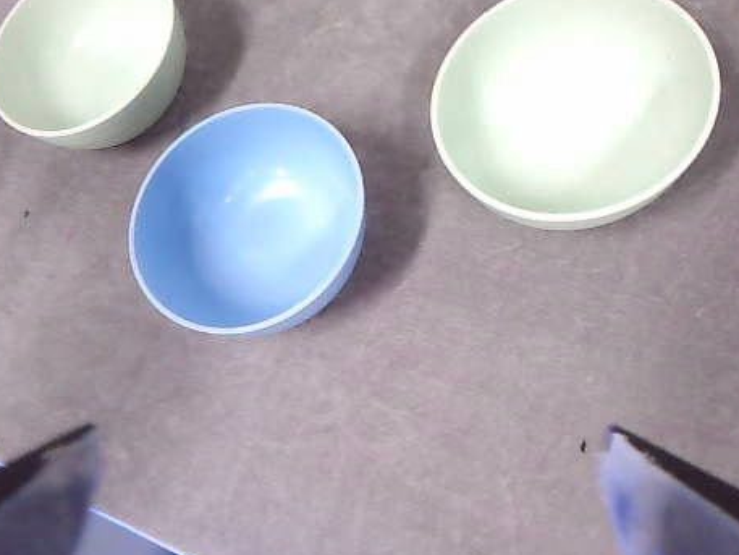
How far must you still advance to be level with the blue bowl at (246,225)?
322 millimetres

Which way is the blue bowl from the fingertips, left or right, and how far?
left: 66 millimetres

